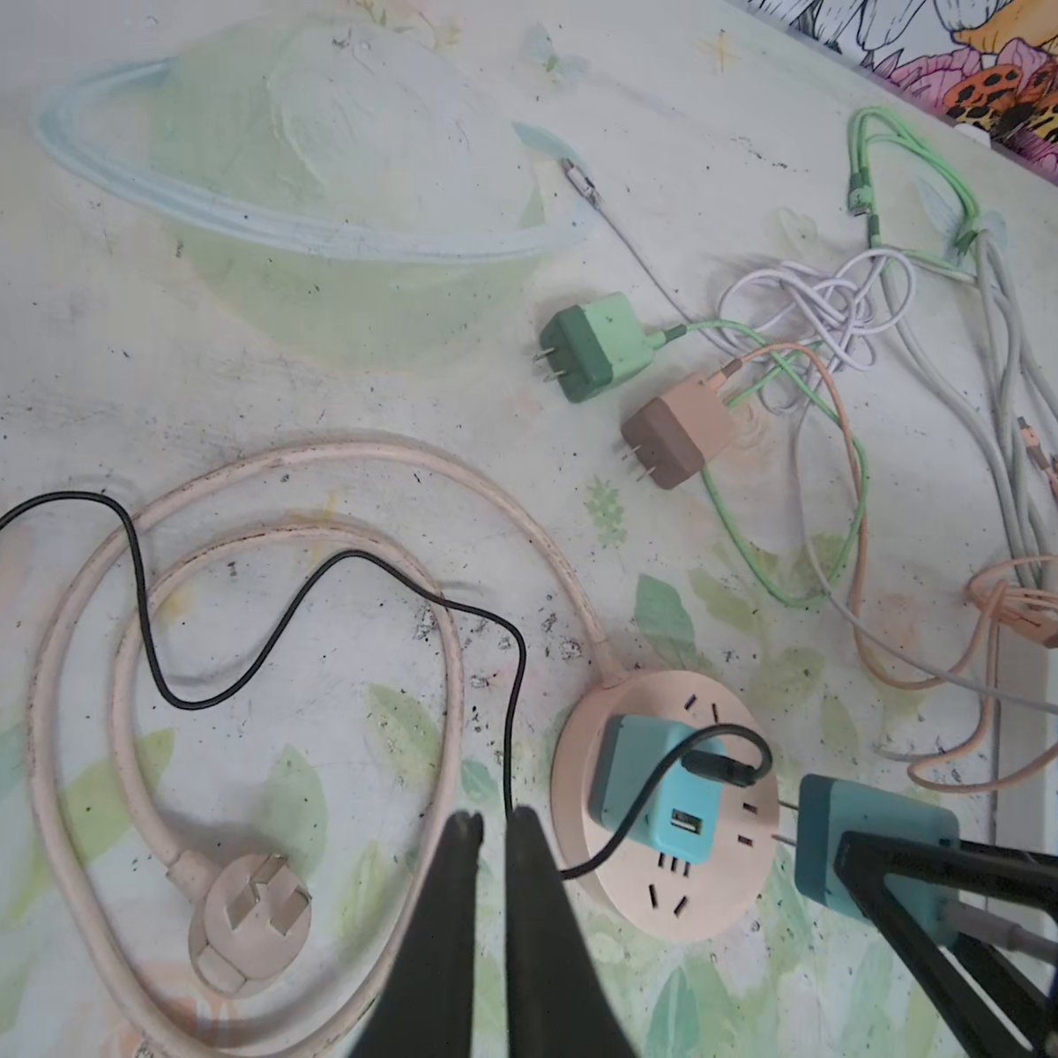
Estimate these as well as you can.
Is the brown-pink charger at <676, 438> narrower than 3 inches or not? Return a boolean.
true

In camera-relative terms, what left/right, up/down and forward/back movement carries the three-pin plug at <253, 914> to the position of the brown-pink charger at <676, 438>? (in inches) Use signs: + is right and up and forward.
(+6.7, +6.2, +4.1)

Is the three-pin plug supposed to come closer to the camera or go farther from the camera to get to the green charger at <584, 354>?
farther

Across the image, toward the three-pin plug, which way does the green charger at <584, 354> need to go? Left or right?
left

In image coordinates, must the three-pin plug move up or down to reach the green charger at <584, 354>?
up

